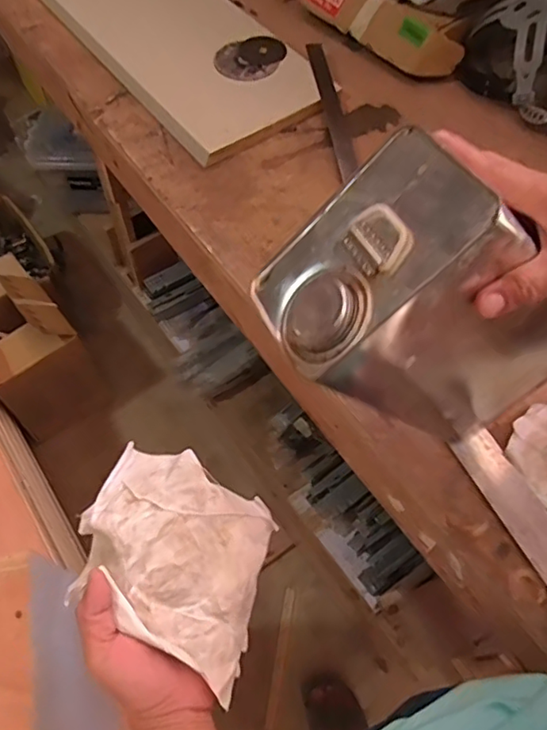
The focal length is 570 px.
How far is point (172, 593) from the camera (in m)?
0.44
